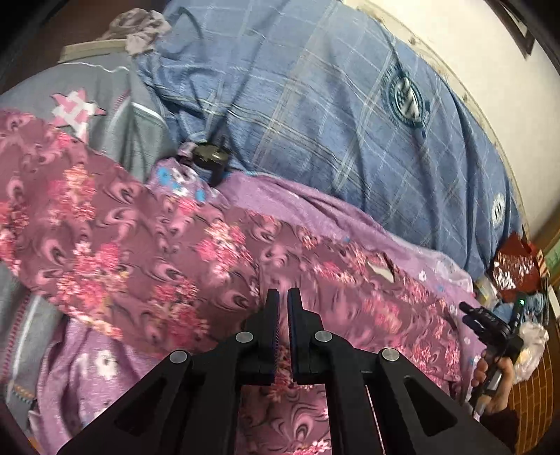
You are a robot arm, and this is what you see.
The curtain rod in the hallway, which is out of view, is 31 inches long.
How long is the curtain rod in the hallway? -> The curtain rod in the hallway is 31 inches long.
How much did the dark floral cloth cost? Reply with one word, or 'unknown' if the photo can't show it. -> Unknown
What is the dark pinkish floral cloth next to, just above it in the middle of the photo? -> A lilac floral cloth
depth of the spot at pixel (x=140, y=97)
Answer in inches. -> Around 10.3 in.
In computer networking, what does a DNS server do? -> Translates domain names into IP addresses
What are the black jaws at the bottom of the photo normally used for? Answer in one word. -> Gripping
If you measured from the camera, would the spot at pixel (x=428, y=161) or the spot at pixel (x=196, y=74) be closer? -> Going with the spot at pixel (x=196, y=74).
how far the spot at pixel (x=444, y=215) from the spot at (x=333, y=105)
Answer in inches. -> Just about 16.9 in.
